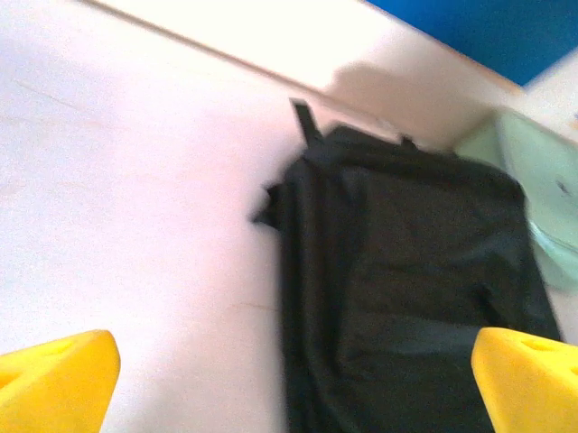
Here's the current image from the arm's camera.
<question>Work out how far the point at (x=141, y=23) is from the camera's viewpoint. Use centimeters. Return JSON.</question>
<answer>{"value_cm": 42.5}</answer>
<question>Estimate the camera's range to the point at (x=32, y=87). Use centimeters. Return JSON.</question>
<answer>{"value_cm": 32.8}</answer>
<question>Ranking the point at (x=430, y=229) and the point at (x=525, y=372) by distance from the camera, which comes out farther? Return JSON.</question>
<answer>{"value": "point at (x=430, y=229)"}</answer>
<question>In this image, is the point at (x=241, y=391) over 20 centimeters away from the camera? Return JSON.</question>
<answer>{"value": true}</answer>
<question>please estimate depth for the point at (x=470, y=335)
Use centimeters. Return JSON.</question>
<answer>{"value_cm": 30.7}</answer>
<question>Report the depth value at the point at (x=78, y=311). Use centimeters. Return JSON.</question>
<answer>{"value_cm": 26.7}</answer>
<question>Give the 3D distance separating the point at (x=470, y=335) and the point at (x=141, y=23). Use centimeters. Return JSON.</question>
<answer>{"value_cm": 49.0}</answer>
